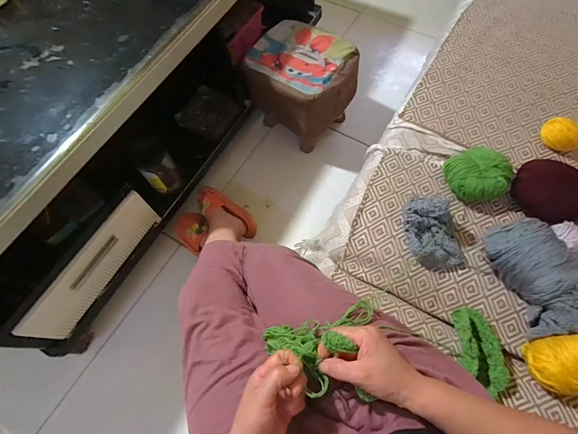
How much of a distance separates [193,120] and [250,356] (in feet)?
2.437

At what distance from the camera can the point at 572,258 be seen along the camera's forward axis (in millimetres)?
423

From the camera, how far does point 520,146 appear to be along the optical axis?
1.850 ft

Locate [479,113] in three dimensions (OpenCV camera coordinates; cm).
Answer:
(35.9, -19.4, 59.0)

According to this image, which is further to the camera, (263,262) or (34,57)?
(34,57)

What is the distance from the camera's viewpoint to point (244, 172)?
0.985 metres

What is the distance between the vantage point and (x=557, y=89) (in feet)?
1.983

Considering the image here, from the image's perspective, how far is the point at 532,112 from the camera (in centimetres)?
58.8

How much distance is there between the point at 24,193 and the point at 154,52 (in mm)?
351

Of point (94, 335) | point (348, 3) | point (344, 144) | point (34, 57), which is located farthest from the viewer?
point (348, 3)

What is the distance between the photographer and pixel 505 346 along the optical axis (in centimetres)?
46.2

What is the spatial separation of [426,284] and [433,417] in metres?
0.223

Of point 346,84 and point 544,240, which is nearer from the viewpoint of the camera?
point 544,240

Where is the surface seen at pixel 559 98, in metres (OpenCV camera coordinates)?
(0.516, -0.225, 0.596)

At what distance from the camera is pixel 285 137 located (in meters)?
1.027

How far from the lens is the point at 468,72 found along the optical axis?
0.625m

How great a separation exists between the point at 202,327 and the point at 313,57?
0.733 meters

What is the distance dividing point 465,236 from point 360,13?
1153mm

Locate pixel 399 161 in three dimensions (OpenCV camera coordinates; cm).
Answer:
(19.9, -10.0, 56.6)

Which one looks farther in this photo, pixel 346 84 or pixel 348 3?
pixel 348 3

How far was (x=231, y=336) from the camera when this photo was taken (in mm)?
437

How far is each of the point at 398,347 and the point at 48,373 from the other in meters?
0.924

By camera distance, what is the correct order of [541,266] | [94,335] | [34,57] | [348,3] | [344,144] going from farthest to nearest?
[348,3] → [344,144] → [94,335] → [34,57] → [541,266]
